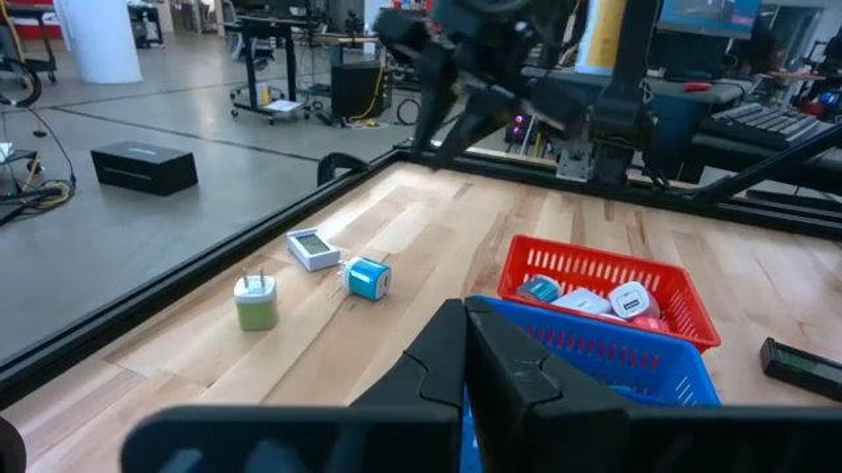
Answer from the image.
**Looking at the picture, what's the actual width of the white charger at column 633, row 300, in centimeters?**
3.4 cm

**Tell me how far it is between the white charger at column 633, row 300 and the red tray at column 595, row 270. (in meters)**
0.048 m

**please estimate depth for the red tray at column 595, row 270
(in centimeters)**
39.0 cm

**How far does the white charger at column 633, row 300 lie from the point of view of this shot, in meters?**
0.350 m

